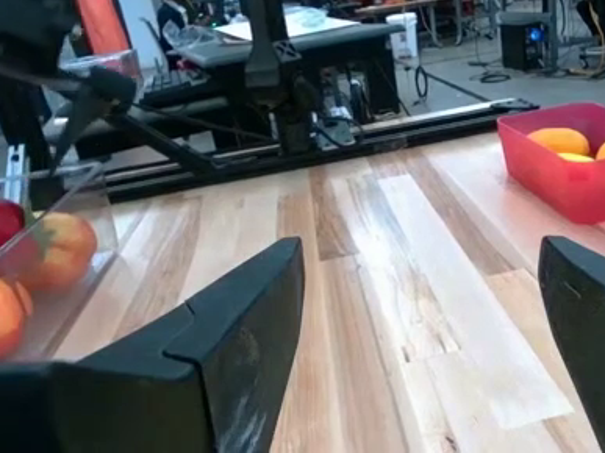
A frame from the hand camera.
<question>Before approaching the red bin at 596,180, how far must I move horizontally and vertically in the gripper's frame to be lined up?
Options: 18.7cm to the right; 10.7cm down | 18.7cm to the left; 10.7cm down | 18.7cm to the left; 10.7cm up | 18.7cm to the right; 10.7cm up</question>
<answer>18.7cm to the right; 10.7cm down</answer>
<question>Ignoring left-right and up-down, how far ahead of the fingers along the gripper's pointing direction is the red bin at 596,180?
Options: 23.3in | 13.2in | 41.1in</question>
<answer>13.2in</answer>
